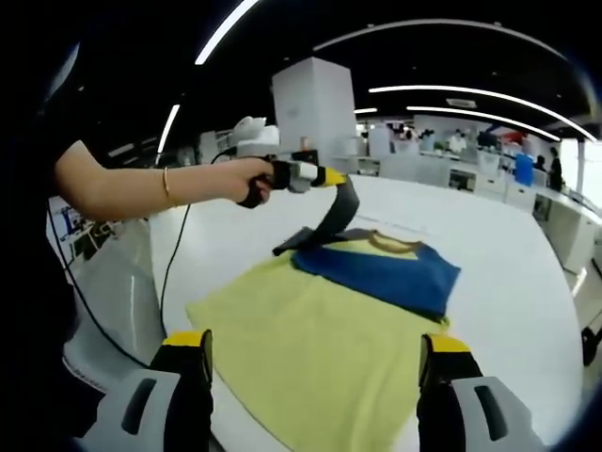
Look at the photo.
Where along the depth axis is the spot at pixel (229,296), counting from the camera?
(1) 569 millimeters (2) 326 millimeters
2
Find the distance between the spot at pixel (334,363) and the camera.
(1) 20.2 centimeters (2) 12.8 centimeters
1
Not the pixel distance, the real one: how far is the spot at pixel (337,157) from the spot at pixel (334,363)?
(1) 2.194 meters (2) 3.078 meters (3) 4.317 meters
2
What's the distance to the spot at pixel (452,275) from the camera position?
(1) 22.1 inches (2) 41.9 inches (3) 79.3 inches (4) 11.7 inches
4
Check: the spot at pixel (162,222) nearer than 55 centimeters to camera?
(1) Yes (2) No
2
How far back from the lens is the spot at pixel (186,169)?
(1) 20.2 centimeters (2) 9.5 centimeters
1
